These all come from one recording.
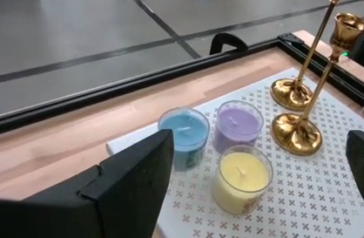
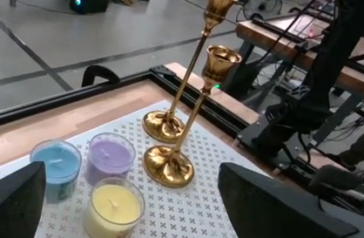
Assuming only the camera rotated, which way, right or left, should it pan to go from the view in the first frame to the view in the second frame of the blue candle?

Right

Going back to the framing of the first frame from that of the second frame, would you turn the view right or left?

Left

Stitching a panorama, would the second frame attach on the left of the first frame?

No

